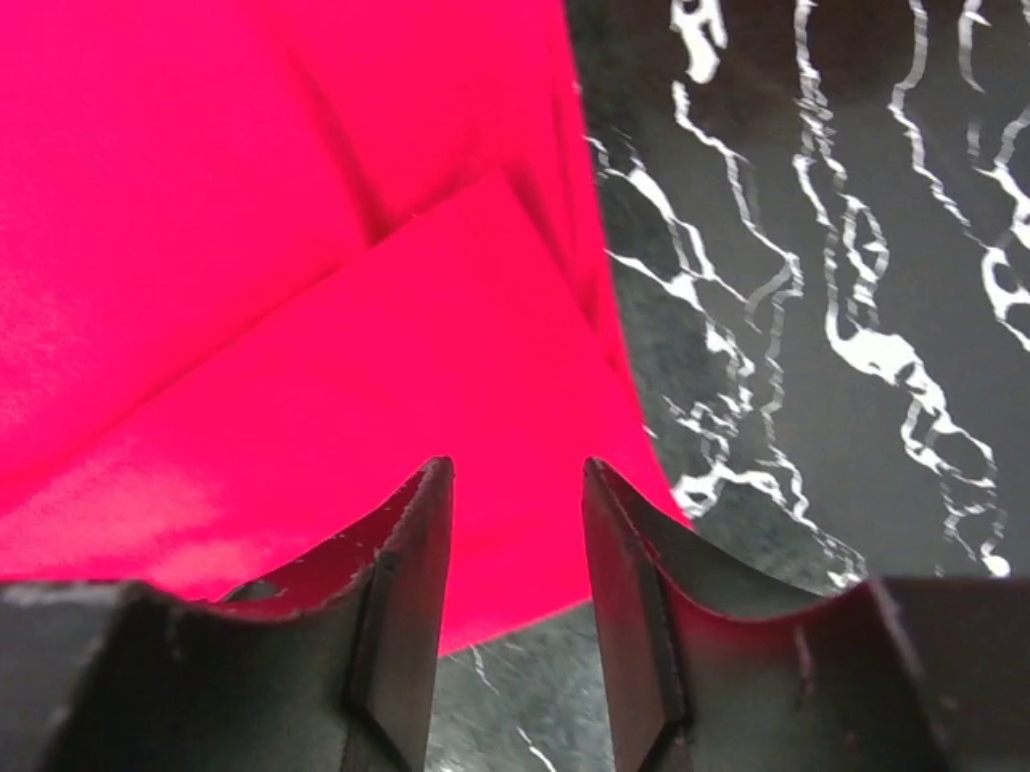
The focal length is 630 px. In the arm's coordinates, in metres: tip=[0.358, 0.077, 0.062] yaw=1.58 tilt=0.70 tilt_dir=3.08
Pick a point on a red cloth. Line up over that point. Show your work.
Red cloth: pixel (306, 269)
Where the gripper would land: (507, 432)
Offset right in the picture ≈ -0.057 m
Offset up in the picture ≈ 0.050 m
Picture right, in the arm's axes = (cos(yaw), sin(yaw)) = (cos(1.58), sin(1.58)) = (-0.009, 1.000)
Picture up, in the arm's axes = (-sin(yaw), cos(yaw)) = (-1.000, -0.009)
Move = offset right × picture right + offset up × picture up = -0.057 × (-0.009, 1.000) + 0.050 × (-1.000, -0.009) = (-0.049, -0.057) m
New position = tip + move = (0.358, 0.077) + (-0.049, -0.057) = (0.309, 0.020) m
Distance to move = √((-0.049)² + (-0.057)²) = 0.075 m
Lined up already (within 0.02 m)? 0.075 ≥ 0.02, so no
